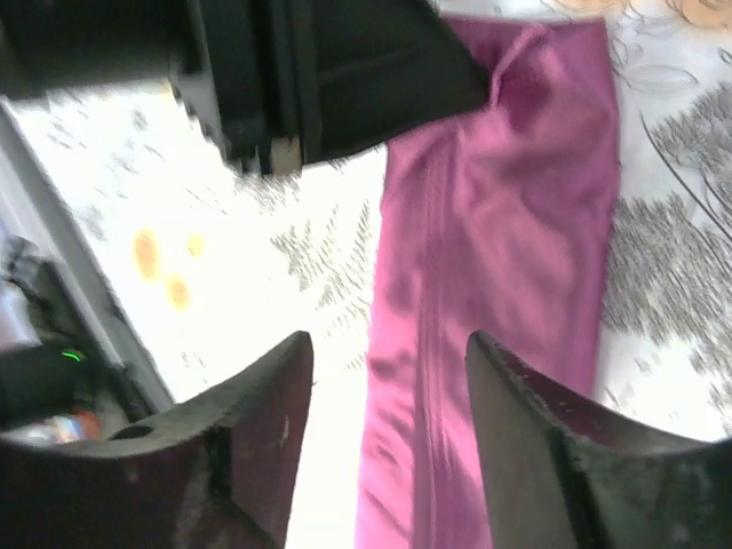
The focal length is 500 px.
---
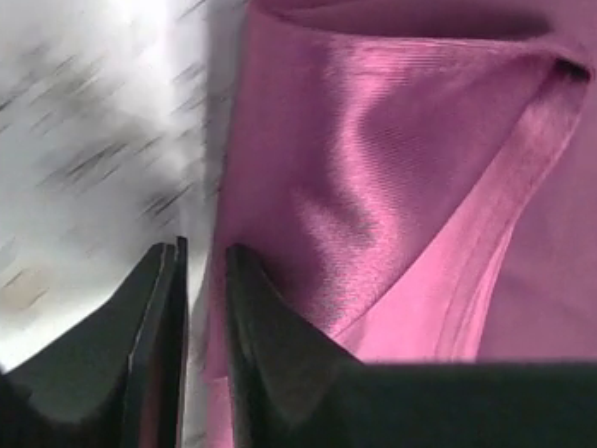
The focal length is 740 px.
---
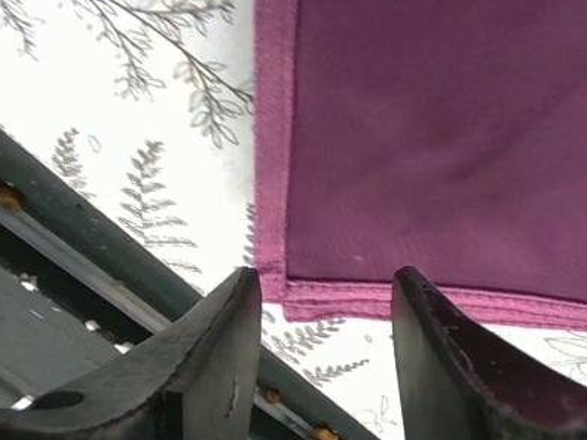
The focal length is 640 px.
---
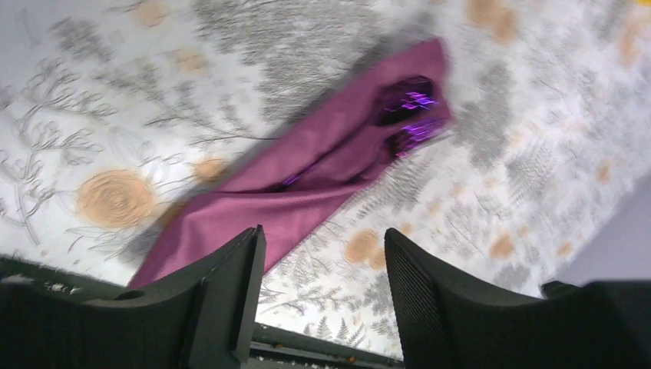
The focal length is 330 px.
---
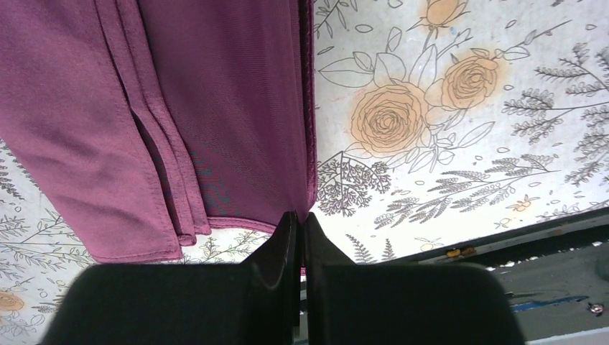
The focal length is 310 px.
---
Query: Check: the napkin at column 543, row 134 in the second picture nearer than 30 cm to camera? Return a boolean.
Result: true
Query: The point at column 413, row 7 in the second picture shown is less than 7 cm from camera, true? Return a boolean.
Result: false
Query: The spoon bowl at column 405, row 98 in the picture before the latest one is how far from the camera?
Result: approximately 23.5 cm
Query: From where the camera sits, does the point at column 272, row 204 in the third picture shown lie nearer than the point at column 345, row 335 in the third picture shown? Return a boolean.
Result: true
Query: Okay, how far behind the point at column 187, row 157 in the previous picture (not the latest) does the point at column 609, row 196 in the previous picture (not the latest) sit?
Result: approximately 46.1 cm
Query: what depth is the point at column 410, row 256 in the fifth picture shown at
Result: approximately 22.0 cm
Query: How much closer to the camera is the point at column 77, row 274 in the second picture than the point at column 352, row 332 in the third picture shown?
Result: 5.3 cm
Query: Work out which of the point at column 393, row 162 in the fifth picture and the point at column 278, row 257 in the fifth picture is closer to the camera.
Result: the point at column 278, row 257 in the fifth picture
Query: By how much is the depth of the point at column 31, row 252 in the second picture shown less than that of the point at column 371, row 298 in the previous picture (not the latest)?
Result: 25.2 cm
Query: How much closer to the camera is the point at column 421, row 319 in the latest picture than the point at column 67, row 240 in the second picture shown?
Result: 10.6 cm
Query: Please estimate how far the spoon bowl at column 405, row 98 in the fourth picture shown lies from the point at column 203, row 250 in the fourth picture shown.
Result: approximately 17.3 cm
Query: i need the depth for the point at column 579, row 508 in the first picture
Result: approximately 6.0 cm
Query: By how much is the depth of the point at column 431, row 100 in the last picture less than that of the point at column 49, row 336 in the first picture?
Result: 25.7 cm
